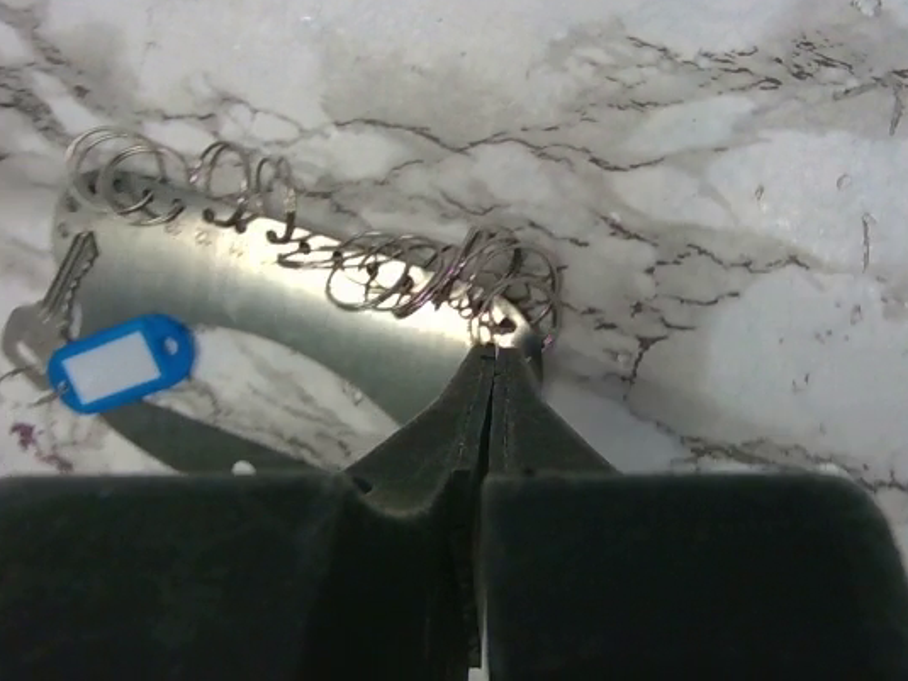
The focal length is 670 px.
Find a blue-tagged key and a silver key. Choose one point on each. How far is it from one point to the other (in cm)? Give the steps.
Blue-tagged key: pixel (111, 367), depth ~ 19.2 cm
Silver key: pixel (36, 328), depth ~ 20.1 cm
Gap across the image ~ 3.0 cm
Depth gap = 20.1 - 19.2 = 0.9 cm
Straight-line distance = sqrt(gap across the image**2 + depth gap**2) = sqrt(3.0**2 + 0.9**2) = 3.1 cm
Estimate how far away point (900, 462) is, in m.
0.155
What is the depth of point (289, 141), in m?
0.178
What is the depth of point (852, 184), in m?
0.152
